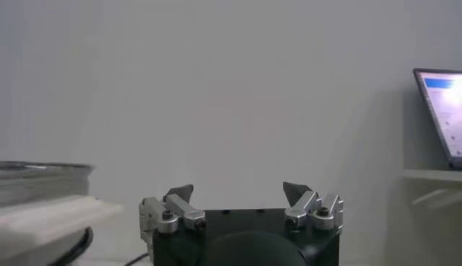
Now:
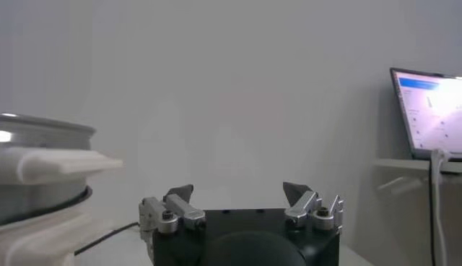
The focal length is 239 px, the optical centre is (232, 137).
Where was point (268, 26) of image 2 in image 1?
[278, 34]
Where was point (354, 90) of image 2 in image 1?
[375, 95]
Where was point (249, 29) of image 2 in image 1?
[257, 38]
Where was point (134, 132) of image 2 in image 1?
[143, 154]
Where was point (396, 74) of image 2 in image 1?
[421, 74]
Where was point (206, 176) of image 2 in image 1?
[220, 197]
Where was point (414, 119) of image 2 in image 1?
[447, 123]
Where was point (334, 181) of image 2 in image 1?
[360, 196]
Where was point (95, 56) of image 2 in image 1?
[100, 78]
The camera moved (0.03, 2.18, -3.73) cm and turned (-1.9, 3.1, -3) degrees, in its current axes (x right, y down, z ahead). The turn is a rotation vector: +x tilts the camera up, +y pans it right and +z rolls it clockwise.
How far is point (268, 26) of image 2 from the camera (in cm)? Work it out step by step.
Match in image 1: (278, 34)
Lens distortion: small
Without the rotation = (278, 34) rotated by (1.9, -3.1, 3) degrees = (271, 28)
Parallax in x = 271 - 268 = 3 px, too small to triangulate
Depth by eye ≈ 65.2 cm
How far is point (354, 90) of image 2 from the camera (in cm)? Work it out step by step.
Match in image 1: (375, 95)
Lens distortion: small
Without the rotation = (375, 95) rotated by (1.9, -3.1, 3) degrees = (361, 95)
Parallax in x = 361 - 354 = 7 px, too small to triangulate
Depth by eye ≈ 68.9 cm
